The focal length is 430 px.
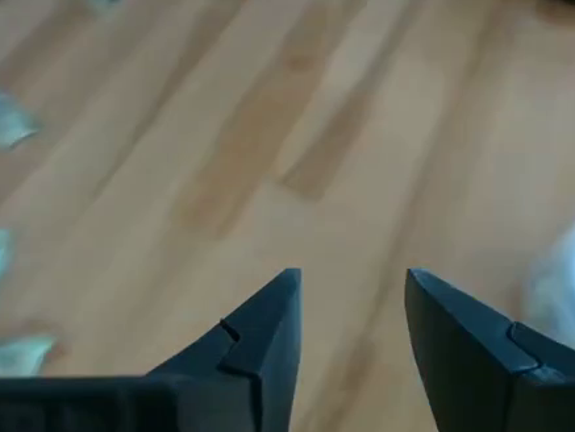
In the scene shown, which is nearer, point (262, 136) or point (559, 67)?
point (262, 136)

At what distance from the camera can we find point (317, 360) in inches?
9.53

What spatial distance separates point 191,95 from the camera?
0.313 metres

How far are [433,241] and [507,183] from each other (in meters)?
0.073

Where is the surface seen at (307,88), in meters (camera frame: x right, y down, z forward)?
(0.015, -0.094, 0.317)

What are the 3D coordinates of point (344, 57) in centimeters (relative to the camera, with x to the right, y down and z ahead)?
(4.4, -12.3, 33.0)

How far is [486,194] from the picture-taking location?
28.4 centimetres

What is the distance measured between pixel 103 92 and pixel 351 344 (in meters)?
0.241

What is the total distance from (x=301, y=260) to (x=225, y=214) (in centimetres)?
5.7

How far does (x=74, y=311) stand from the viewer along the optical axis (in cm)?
25.2

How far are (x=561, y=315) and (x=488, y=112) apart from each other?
0.168 metres

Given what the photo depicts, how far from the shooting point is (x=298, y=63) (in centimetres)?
32.7

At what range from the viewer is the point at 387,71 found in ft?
1.067

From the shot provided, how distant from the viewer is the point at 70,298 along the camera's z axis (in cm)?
25.5

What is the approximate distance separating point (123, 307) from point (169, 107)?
0.141 metres

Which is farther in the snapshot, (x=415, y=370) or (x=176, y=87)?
(x=176, y=87)

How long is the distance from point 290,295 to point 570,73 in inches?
14.06

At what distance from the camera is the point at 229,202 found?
28.0 centimetres

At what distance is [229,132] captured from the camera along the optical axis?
0.988 ft

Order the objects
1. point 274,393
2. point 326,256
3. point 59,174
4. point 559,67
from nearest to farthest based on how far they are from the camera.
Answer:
1. point 274,393
2. point 326,256
3. point 59,174
4. point 559,67

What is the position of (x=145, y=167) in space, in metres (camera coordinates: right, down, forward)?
(-0.092, -0.031, 0.289)

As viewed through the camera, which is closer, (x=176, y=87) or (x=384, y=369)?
(x=384, y=369)

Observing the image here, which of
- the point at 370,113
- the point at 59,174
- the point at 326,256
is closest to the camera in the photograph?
the point at 326,256
